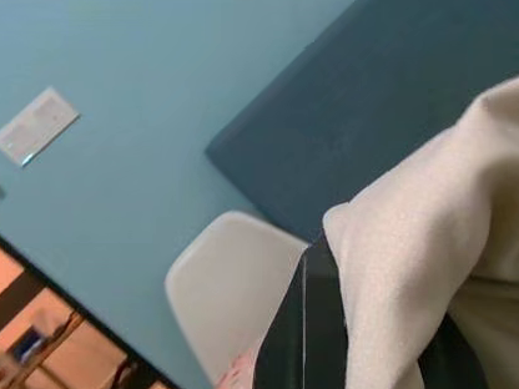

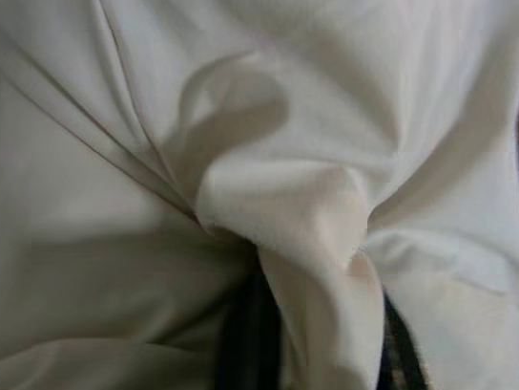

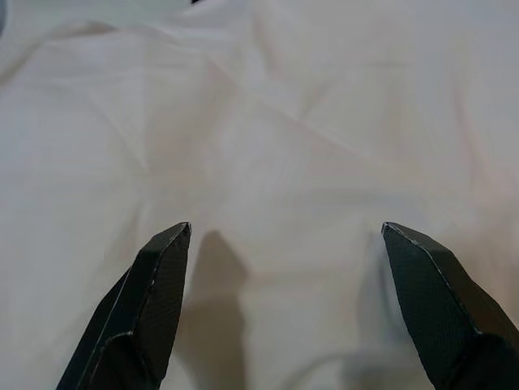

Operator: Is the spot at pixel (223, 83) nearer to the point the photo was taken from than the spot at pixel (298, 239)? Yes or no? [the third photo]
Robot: No.
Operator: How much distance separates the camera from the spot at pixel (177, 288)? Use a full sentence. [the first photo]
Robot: The distance between the camera and the spot at pixel (177, 288) comes out to 1.068 metres.
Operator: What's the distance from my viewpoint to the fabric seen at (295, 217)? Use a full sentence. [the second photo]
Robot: The fabric seen at (295, 217) lies at roughly 0.069 metres from the camera.
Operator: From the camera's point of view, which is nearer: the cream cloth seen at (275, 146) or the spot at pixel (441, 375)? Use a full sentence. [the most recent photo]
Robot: Of the cream cloth seen at (275, 146) and the spot at pixel (441, 375), the lower depth value goes to the spot at pixel (441, 375).
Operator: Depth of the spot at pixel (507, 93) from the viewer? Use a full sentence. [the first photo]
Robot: Relative to the camera, the spot at pixel (507, 93) sits at a depth of 0.077 metres.
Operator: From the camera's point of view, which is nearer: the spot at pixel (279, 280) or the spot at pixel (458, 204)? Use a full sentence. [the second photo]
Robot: Of the spot at pixel (279, 280) and the spot at pixel (458, 204), nearest the camera position is the spot at pixel (279, 280).
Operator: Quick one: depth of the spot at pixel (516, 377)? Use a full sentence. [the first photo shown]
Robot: The scene depth at the spot at pixel (516, 377) is 0.092 metres.
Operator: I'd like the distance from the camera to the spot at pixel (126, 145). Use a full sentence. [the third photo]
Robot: The distance between the lens and the spot at pixel (126, 145) is 0.139 metres.
